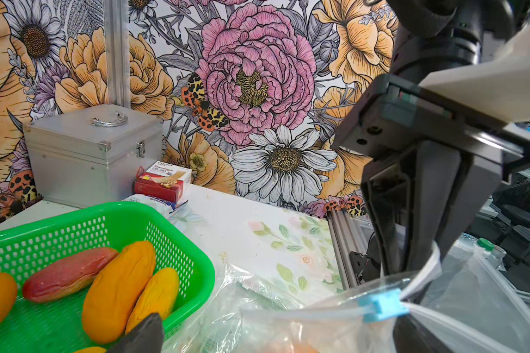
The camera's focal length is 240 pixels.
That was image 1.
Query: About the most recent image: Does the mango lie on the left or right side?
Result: Left
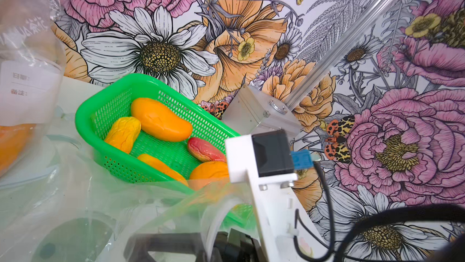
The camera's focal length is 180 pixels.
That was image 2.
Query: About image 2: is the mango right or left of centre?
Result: Left
